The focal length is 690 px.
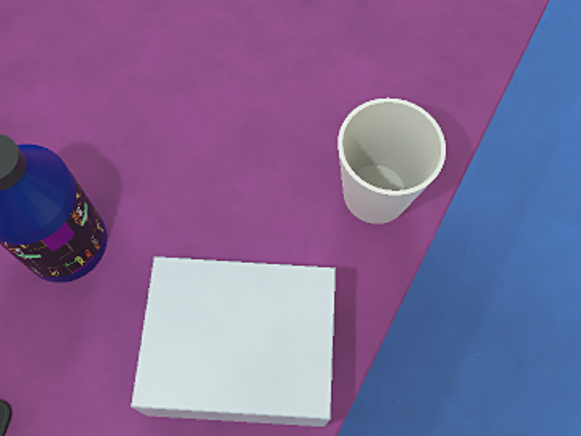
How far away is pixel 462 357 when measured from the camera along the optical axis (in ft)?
3.83

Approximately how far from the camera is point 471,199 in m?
1.27

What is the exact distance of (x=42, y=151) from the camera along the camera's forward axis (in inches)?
16.90

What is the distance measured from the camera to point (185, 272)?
18.07 inches

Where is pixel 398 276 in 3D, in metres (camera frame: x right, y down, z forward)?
(0.082, 0.043, 0.523)

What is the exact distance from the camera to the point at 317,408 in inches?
16.96

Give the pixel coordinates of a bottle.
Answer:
(34,207)

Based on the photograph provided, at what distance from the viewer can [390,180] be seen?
54.6cm

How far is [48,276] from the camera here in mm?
501

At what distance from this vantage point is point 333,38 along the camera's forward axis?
0.60 metres

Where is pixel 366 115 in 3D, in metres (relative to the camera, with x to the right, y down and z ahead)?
(0.055, -0.073, 0.485)

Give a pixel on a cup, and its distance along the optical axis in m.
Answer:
(387, 158), 0.538 m

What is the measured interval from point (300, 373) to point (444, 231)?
0.85 meters
